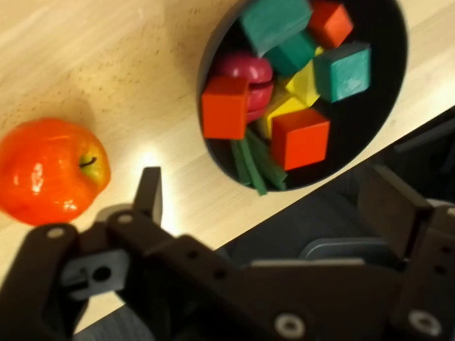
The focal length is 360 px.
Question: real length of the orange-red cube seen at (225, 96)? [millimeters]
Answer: 47 mm

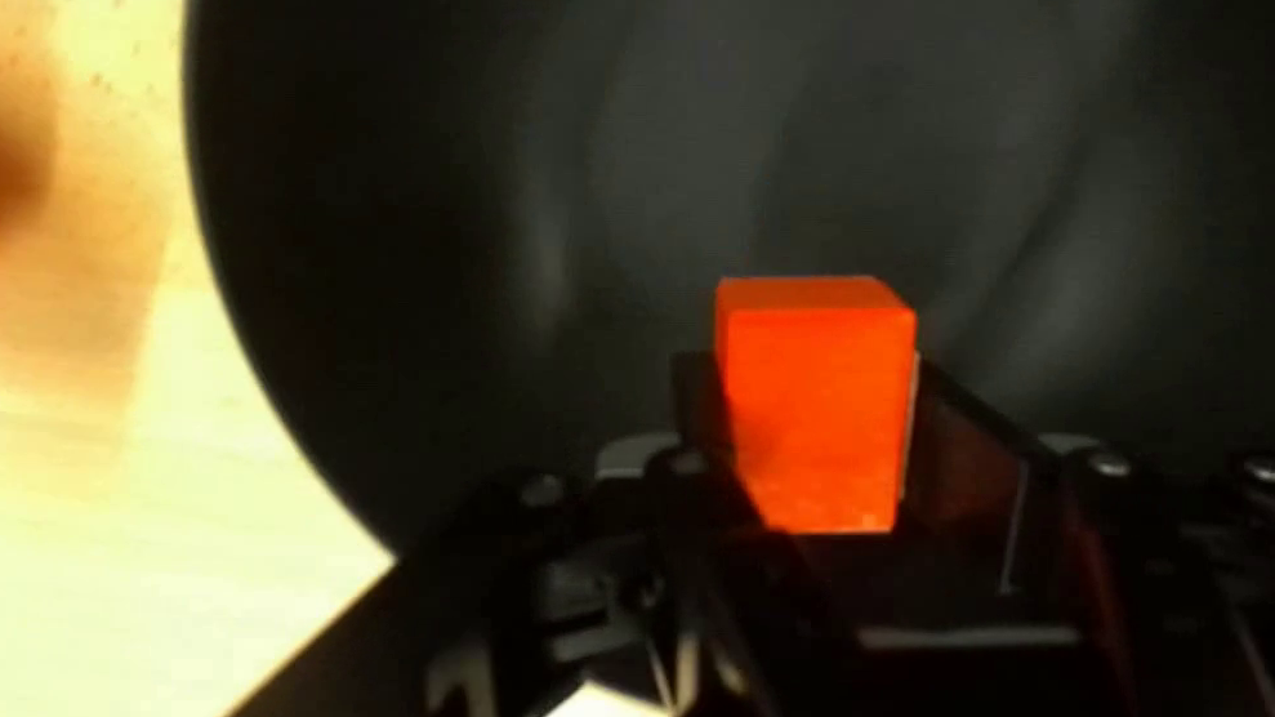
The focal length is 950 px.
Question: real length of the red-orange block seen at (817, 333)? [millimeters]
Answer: 41 mm

